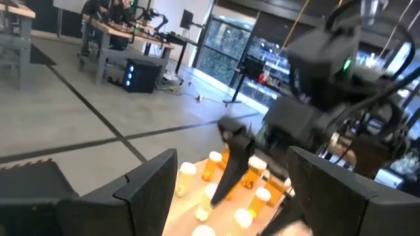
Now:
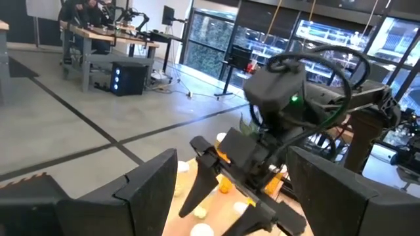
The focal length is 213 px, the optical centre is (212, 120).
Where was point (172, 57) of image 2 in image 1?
[186, 60]
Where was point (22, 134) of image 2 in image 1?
[34, 118]
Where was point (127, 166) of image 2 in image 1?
[131, 163]
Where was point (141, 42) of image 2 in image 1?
[157, 42]
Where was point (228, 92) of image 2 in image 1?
[236, 100]
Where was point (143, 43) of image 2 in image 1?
[159, 43]
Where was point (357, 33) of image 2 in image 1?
[373, 54]
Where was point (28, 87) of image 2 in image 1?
[45, 74]
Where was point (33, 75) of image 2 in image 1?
[51, 63]
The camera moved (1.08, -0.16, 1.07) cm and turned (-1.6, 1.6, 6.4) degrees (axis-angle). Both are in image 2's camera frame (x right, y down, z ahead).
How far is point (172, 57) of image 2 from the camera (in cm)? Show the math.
In image 1: (186, 60)
Lens distortion: small
With the camera's turn undone = (186, 60) rotated by (1.6, -1.6, -6.4) degrees = (173, 57)
Parallax in x = 173 - 172 = 1 px, too small to triangulate
Estimated depth ≈ 509.4 cm
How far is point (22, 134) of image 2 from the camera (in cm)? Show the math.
In image 1: (34, 118)
Lens distortion: small
With the camera's turn undone = (34, 118) rotated by (1.6, -1.6, -6.4) degrees = (24, 133)
Parallax in x = 24 - 22 = 2 px, too small to triangulate
Estimated depth ≈ 194.7 cm
